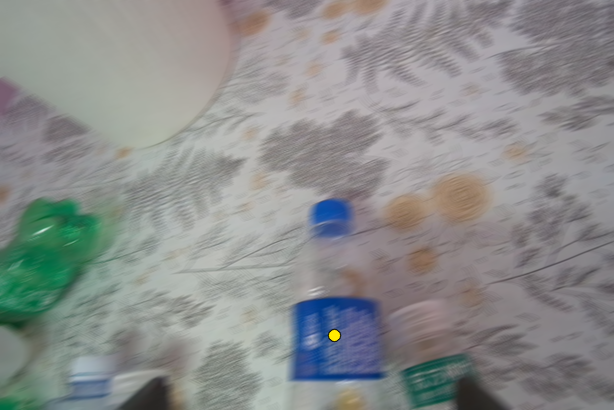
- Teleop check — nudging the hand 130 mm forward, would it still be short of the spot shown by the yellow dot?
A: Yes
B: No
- B
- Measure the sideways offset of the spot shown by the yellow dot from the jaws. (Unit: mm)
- 14 mm right
